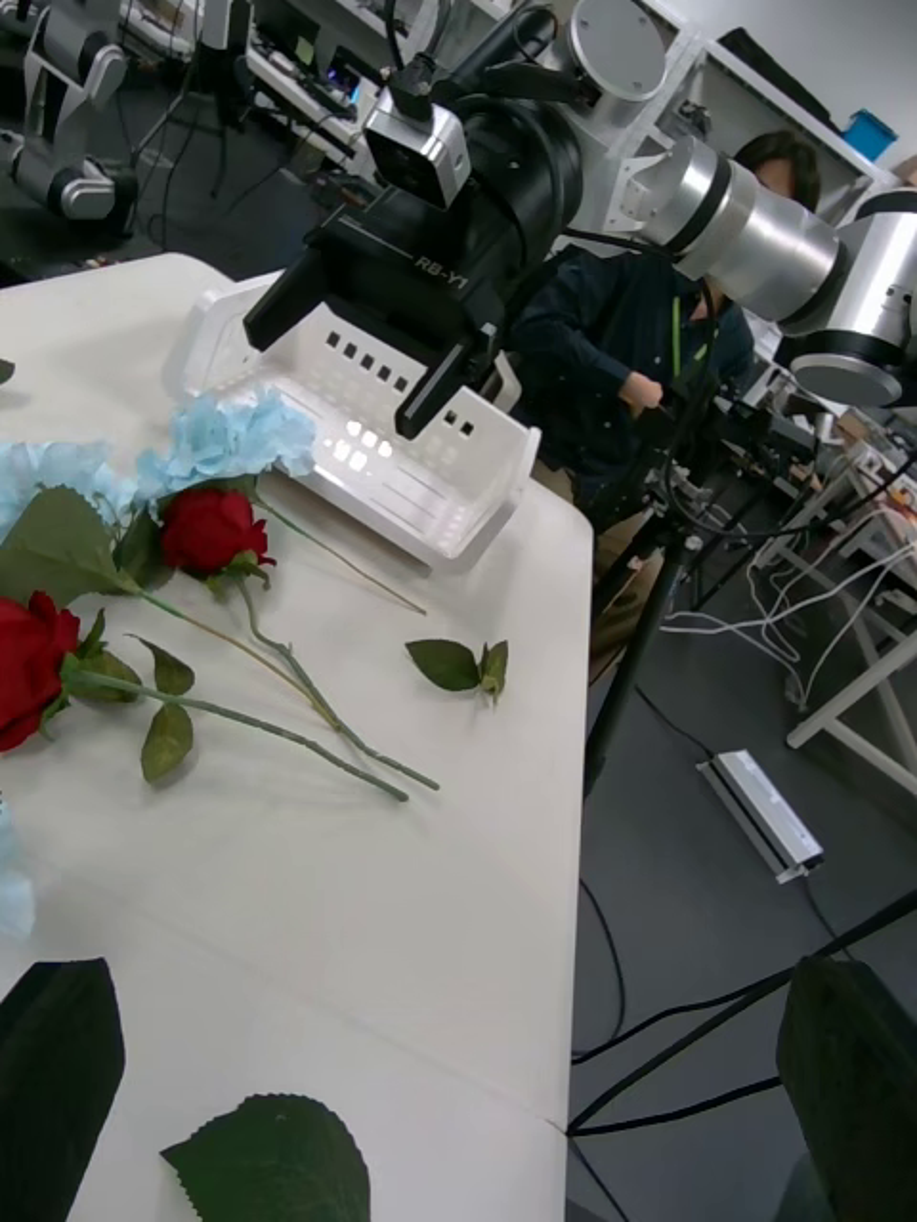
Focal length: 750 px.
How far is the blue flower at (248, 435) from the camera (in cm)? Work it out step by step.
Real size ~ 14.7 cm
Edge pixels: (140, 456), (313, 424)
Size in the image = sqrt((313 - 140)**2 + (456 - 424)**2) = 176 px
Depth = focal length * real size / size in the image = 750 * 14.7 / 176 = 62.6 cm
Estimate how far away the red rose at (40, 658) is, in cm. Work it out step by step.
Real size ~ 7.7 cm
Edge pixels: (40, 592), (40, 726)
Size in the image = 726 - 592 = 134 px
Depth = focal length * real size / size in the image = 750 * 7.7 / 134 = 43.1 cm
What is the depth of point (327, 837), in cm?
49.5
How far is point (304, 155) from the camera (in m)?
4.009
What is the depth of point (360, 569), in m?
0.737
